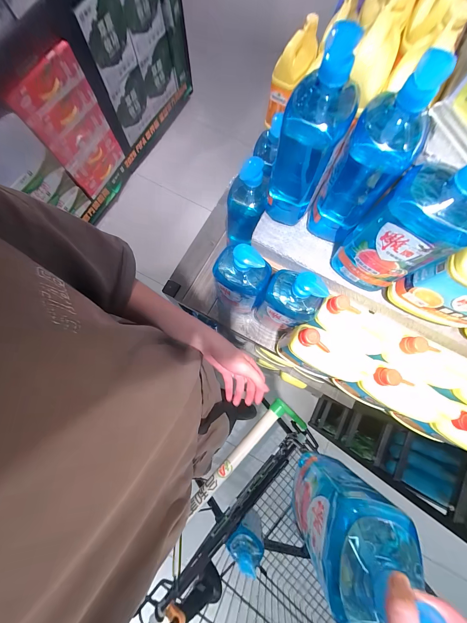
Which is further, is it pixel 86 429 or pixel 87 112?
pixel 87 112

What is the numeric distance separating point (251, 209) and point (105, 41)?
51.12 inches

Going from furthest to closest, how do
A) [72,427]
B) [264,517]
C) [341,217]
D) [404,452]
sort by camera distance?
1. [264,517]
2. [404,452]
3. [341,217]
4. [72,427]

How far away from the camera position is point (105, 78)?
3.873 feet

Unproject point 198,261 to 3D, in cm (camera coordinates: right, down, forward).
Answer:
(-9.7, -13.7, 67.9)

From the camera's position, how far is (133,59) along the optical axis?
1.29 meters

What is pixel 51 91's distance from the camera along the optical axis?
100.0cm

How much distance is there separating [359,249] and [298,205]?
14.5 centimetres

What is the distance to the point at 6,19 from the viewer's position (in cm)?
80.4

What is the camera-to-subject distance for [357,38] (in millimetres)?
243

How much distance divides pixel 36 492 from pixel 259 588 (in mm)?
969

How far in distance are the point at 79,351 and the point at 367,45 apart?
1.623 feet

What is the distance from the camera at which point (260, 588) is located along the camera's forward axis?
0.76 meters

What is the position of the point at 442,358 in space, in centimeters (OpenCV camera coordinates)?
(36.7, 8.2, 43.2)

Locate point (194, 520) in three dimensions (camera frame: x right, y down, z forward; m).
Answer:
(-0.146, 0.786, 0.931)

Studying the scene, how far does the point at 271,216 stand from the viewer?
0.49 metres

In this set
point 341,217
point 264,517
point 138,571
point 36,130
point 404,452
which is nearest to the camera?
point 138,571

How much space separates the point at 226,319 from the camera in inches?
25.60

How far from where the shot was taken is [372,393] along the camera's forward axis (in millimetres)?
467

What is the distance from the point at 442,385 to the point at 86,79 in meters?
1.70

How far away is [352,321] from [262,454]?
3.592 ft

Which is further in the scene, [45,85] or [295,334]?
[45,85]

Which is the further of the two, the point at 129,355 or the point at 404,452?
the point at 404,452
